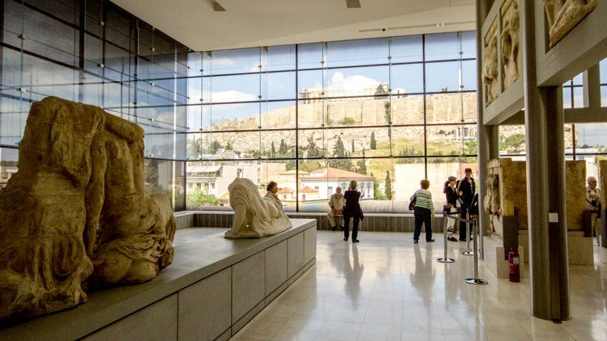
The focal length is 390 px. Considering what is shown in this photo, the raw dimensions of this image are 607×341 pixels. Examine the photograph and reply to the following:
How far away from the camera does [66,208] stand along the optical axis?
2.59 metres

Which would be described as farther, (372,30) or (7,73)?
(372,30)

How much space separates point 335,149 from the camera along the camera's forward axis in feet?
49.5

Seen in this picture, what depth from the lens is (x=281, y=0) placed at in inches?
437

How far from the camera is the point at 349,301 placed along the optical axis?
5.45 metres

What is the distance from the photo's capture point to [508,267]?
685cm

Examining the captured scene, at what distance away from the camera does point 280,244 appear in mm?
5814

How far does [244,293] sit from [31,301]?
8.35 feet

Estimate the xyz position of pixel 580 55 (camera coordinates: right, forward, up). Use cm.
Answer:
(275, 392, 114)

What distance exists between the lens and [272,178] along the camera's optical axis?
1561 cm

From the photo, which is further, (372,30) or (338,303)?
(372,30)

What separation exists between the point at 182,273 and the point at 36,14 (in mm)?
8733

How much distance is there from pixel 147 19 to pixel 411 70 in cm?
924

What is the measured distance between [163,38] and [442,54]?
9.94m

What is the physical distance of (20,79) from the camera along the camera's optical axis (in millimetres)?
8530

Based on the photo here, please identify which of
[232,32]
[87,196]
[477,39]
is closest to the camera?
[87,196]

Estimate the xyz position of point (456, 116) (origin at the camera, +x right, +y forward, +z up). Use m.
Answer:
(5.43, 13.99, 1.92)

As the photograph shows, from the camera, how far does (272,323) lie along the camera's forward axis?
4.59 m

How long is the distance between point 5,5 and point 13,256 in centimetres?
852

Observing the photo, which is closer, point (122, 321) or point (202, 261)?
point (122, 321)

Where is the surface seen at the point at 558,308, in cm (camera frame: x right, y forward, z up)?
(306, 473, -166)

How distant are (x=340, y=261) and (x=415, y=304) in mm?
3025

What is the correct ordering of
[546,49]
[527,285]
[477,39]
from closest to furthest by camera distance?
1. [546,49]
2. [527,285]
3. [477,39]
